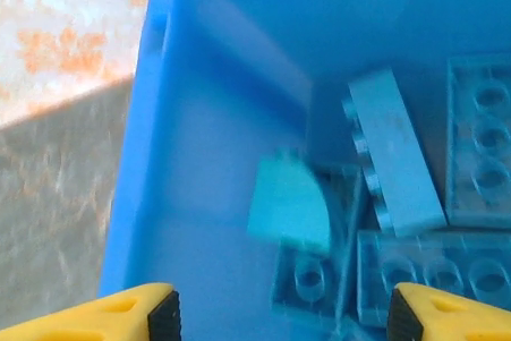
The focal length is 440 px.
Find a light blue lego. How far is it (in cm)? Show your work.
Location: (399, 182)
Edge pixels: (364, 79), (415, 232)
Size in the image = √((415 - 364)² + (232 - 79)²) = 161 px
Actual size ≈ 6.5 cm
Depth = focal length × actual size / size in the image = 440 × 6.5 / 161 = 17.8 cm
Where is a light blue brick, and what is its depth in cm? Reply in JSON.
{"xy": [314, 284], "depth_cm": 18.3}
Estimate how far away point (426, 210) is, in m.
0.164
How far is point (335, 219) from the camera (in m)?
0.184
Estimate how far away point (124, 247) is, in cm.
11.7
